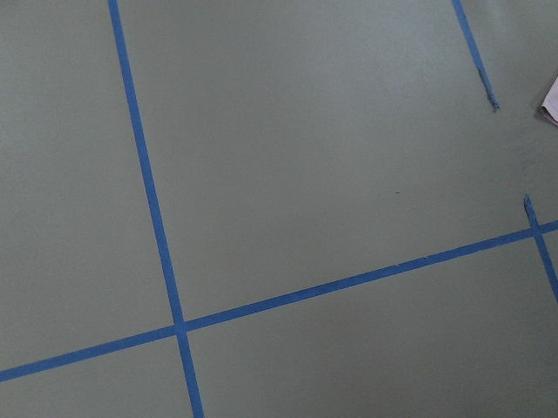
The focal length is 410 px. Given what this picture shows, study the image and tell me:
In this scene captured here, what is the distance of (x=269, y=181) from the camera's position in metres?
0.439

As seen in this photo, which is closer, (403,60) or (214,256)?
(214,256)

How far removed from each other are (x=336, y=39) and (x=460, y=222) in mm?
254

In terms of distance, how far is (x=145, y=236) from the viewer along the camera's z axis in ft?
1.376

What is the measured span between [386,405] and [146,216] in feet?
1.026

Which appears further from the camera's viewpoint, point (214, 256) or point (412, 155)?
point (412, 155)

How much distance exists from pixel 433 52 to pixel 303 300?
1.078ft

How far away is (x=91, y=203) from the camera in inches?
16.57

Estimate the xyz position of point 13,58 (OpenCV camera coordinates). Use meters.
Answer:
(-0.290, -0.167, 0.439)

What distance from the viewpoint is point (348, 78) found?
0.467 metres

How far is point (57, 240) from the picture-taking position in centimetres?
41.2

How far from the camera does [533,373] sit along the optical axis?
427 mm

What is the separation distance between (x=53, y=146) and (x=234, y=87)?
20.3 centimetres

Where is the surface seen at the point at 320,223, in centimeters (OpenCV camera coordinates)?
(4.4, 1.3, 43.6)

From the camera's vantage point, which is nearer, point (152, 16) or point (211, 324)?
point (211, 324)

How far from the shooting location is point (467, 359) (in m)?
0.424

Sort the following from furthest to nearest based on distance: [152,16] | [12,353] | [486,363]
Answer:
[152,16] > [486,363] > [12,353]

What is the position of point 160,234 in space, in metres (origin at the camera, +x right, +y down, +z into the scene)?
(-0.123, 0.024, 0.421)

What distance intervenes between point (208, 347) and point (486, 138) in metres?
0.385

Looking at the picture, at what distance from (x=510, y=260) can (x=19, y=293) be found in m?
0.515

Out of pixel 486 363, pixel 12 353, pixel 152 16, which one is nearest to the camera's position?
pixel 12 353

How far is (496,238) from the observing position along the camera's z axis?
1.474 feet

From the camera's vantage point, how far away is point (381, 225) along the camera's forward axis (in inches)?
17.36
